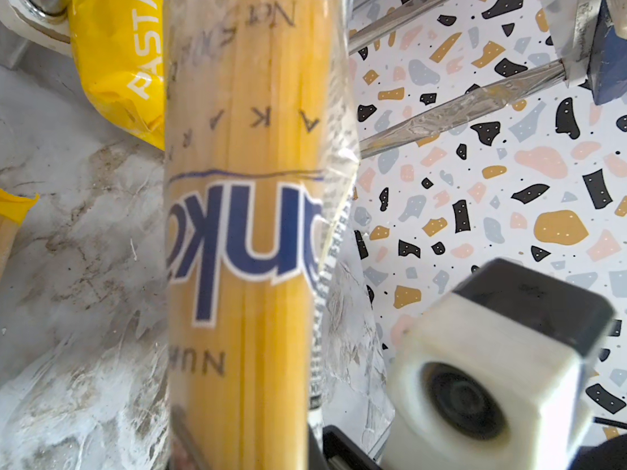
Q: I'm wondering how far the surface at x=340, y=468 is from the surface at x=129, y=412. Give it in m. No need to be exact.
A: Looks like 0.19 meters.
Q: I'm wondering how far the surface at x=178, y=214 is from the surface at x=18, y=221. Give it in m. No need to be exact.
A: Looks like 0.20 meters.
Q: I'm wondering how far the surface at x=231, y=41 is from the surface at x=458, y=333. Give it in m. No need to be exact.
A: Looks like 0.08 meters.
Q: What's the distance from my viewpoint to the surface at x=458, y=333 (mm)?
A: 101 millimeters from the camera.
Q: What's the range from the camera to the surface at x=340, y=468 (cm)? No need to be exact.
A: That's 15 centimeters.
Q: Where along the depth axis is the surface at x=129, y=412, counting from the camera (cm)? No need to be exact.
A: Approximately 27 centimeters.
